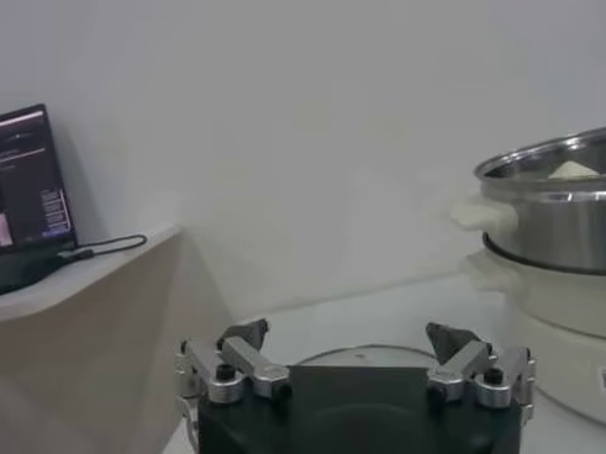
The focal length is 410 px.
Measured from the camera, the spot at pixel (82,405) is 35 in away.
Measured from the camera, the spot at pixel (265,45) is 26 in away.
Measured from the camera, the spot at pixel (56,380) is 34 in away.
Measured from the camera, the spot at pixel (291,357) is 23 in away.
Measured from the camera, the spot at pixel (66,350) is 34 in away.
Measured from the camera, the spot at pixel (591,248) is 11 in away.
The distance from the camera to the spot at pixel (228,269) is 30 in.
